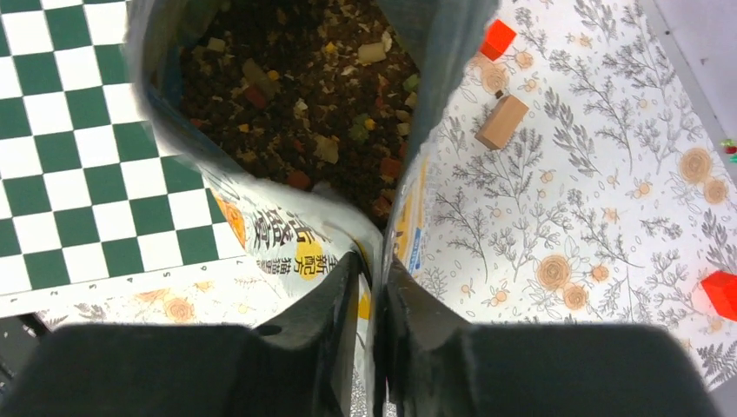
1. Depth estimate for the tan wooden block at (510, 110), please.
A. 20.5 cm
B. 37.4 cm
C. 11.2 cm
B. 37.4 cm
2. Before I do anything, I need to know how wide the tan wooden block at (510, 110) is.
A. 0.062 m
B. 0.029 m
B. 0.029 m
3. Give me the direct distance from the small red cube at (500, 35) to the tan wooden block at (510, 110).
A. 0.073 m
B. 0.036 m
A. 0.073 m
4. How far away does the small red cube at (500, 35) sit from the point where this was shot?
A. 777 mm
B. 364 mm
B. 364 mm
